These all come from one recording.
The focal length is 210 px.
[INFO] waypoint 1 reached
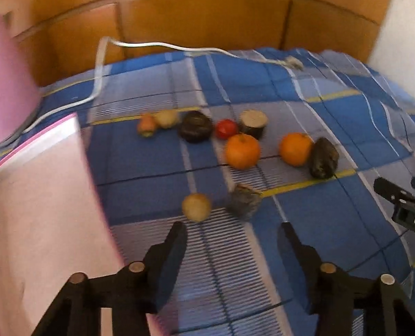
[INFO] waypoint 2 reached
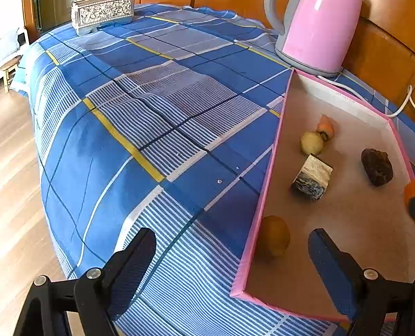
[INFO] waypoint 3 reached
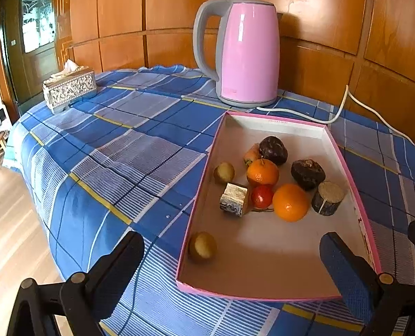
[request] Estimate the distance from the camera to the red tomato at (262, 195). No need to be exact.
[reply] The depth is 22 cm.
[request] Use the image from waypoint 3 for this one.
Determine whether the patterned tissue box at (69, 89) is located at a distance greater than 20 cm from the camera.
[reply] yes
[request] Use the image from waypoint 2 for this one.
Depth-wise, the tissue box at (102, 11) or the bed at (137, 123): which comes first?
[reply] The closer one is the bed.
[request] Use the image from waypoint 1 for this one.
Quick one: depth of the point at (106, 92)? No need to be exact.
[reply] Around 32 cm.
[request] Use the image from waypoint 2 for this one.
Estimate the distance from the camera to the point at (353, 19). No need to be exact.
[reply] Close to 23 cm.
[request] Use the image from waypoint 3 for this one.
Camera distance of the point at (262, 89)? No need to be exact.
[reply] Approximately 41 cm.
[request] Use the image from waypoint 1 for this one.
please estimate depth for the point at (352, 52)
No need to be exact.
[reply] 47 cm from the camera.
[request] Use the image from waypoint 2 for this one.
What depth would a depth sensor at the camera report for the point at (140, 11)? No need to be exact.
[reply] That's 53 cm.
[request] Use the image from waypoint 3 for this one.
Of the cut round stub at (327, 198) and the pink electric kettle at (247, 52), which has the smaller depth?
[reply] The nearer one is the cut round stub.
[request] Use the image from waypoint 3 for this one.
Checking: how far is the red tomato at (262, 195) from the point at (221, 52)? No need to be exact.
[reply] About 32 cm apart.
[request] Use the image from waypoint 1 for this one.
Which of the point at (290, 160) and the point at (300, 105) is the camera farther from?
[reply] The farther one is the point at (300, 105).
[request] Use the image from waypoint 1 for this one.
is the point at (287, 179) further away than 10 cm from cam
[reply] yes
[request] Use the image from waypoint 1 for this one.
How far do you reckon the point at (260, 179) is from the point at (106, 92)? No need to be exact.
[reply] It comes to 29 cm.
